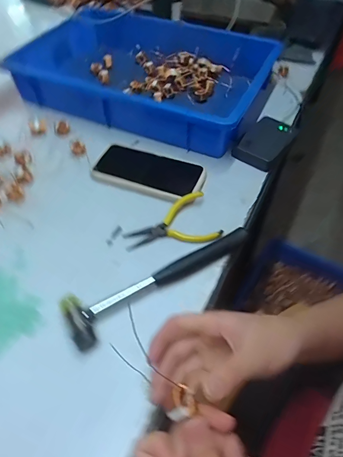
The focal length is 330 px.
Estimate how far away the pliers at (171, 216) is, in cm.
44.2
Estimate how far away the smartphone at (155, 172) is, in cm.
50.5
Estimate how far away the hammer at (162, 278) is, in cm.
39.3
